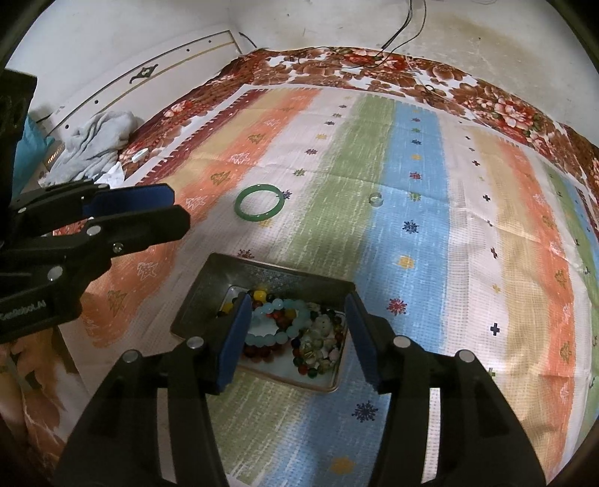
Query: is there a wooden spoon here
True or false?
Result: False
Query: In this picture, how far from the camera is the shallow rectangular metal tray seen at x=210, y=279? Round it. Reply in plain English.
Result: Roughly 8 in from the viewpoint.
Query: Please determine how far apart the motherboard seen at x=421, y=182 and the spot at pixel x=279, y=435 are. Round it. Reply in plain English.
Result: The camera can't see the motherboard from here.
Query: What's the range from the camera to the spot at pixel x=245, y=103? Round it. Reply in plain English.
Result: 23 in.
